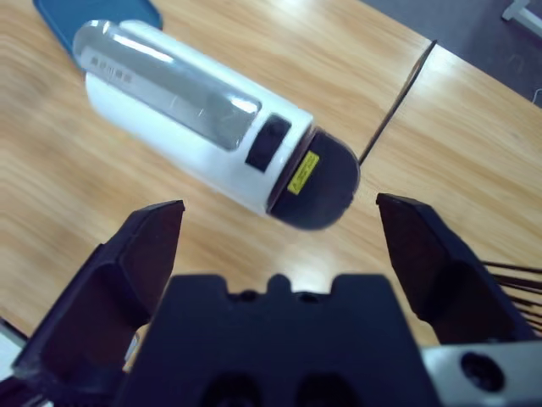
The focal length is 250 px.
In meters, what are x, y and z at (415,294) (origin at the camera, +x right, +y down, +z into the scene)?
(0.049, 0.028, 0.089)

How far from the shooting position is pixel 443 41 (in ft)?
4.097

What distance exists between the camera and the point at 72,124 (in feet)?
1.408

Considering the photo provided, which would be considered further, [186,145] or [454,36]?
[454,36]

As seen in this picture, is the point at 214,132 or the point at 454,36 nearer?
the point at 214,132

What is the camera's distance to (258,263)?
0.418 m

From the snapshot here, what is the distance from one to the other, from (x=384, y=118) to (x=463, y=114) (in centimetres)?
13.9

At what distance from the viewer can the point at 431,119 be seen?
432 millimetres

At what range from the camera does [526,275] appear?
1.364 feet

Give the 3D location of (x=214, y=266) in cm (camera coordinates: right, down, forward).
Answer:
(-10.5, 8.5, 41.6)

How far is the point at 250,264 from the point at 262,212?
0.169m

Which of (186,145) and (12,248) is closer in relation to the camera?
(186,145)

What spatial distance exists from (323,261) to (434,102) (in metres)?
0.336

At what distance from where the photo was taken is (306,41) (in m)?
0.442

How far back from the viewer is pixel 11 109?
0.430 meters

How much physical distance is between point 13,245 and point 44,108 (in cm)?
24.4

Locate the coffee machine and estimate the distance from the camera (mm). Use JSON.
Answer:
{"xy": [212, 127], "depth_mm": 206}

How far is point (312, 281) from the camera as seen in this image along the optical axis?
0.416 m
